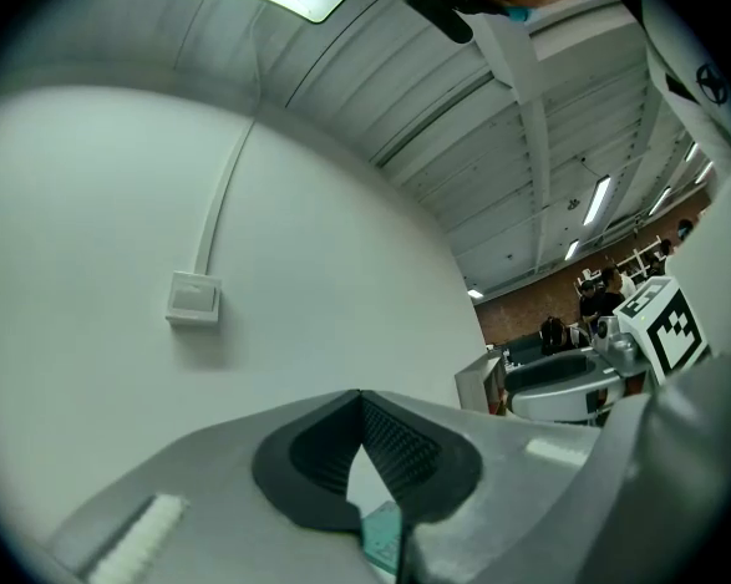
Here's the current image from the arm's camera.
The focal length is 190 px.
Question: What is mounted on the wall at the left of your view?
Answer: A white light switch

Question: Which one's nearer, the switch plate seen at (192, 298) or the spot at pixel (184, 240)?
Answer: Closer: the switch plate seen at (192, 298)

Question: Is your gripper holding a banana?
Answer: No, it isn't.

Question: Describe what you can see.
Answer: A gripper with dark, textured fingers faces a white wall with a light switch, and to the right is a large room with people, equipment and ceiling lights.

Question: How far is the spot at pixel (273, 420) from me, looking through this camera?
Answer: It's roughly 0.061 m from the lens.

